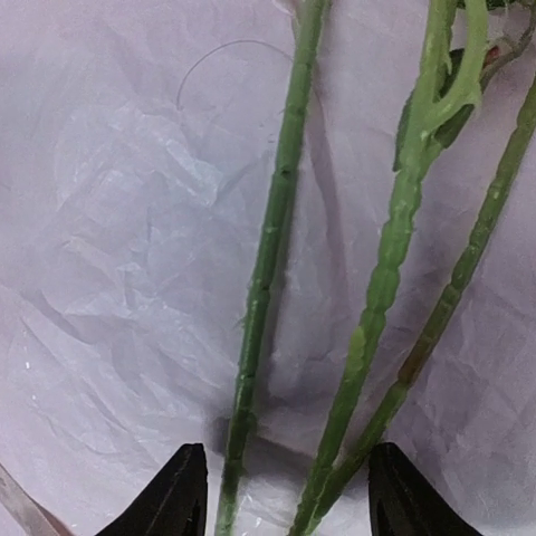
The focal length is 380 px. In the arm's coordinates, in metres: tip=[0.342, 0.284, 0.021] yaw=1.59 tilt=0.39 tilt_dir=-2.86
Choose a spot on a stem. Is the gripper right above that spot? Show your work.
Stem: at (280, 201)
Spot straight below the gripper: (289, 458)
Gap right in the picture ≈ -0.002 m
Gap up in the picture ≈ 0.068 m
Picture right, in the arm's axes = (cos(yaw), sin(yaw)) = (cos(1.59), sin(1.59)) = (-0.019, 1.000)
Picture up, in the arm's axes = (-sin(yaw), cos(yaw)) = (-1.000, -0.019)
Move = gap right × picture right + gap up × picture up = -0.002 × (-0.019, 1.000) + 0.068 × (-1.000, -0.019) = (-0.068, -0.003) m
New position = tip + move = (0.342, 0.284) + (-0.068, -0.003) = (0.274, 0.281) m
Length of the move = √((-0.068)² + (-0.003)²) = 0.068 m
Lined up (within 0.02 m)? 0.068 ≥ 0.02, so no
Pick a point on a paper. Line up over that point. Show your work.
Paper: at (102, 195)
Spot straight below the gripper: (289, 458)
Gap right in the picture ≈ -0.051 m
Gap up in the picture ≈ 0.072 m
Picture right, in the arm's axes = (cos(yaw), sin(yaw)) = (cos(1.59), sin(1.59)) = (-0.019, 1.000)
Picture up, in the arm's axes = (-sin(yaw), cos(yaw)) = (-1.000, -0.019)
Move = gap right × picture right + gap up × picture up = -0.051 × (-0.019, 1.000) + 0.072 × (-1.000, -0.019) = (-0.071, -0.052) m
New position = tip + move = (0.342, 0.284) + (-0.071, -0.052) = (0.271, 0.232) m
Length of the move = √((-0.071)² + (-0.052)²) = 0.088 m
Already lined up (within 0.02 m)? 0.088 ≥ 0.02, so no
